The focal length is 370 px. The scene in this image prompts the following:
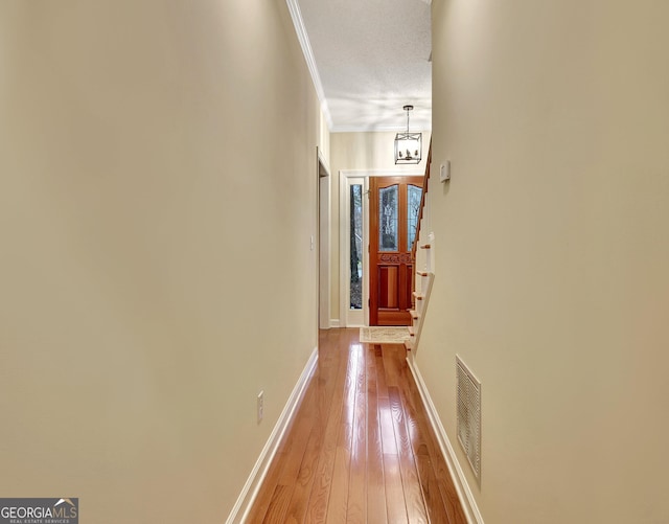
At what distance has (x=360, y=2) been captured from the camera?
2430 mm

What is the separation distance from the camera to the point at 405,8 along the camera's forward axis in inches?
98.7

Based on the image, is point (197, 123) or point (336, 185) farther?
point (336, 185)

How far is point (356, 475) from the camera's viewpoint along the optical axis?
1.79m

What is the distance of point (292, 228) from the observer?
2.48 m

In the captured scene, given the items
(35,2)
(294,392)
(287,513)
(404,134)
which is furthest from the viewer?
(404,134)

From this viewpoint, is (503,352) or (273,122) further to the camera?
(273,122)

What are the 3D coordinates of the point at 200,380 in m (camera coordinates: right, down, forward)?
(-0.41, 0.36, 1.12)

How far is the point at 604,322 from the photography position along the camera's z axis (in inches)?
25.9

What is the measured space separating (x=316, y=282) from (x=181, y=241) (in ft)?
8.86

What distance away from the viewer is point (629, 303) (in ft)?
1.96

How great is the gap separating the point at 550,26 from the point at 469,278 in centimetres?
95

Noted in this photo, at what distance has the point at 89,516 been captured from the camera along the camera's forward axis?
2.18ft

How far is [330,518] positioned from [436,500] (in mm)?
468

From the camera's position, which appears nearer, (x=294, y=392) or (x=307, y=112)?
(x=294, y=392)

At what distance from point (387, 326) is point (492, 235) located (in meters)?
3.80

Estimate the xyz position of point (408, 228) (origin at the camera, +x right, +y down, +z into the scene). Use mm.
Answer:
(967, -439, 4844)

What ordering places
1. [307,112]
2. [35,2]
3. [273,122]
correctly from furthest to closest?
[307,112], [273,122], [35,2]

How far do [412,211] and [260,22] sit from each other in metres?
3.43

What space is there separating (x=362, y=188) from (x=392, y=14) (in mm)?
2448

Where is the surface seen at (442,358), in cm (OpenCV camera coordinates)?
(63, 56, 213)

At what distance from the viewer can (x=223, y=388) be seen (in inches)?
50.7

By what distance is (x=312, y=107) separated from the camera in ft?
11.0
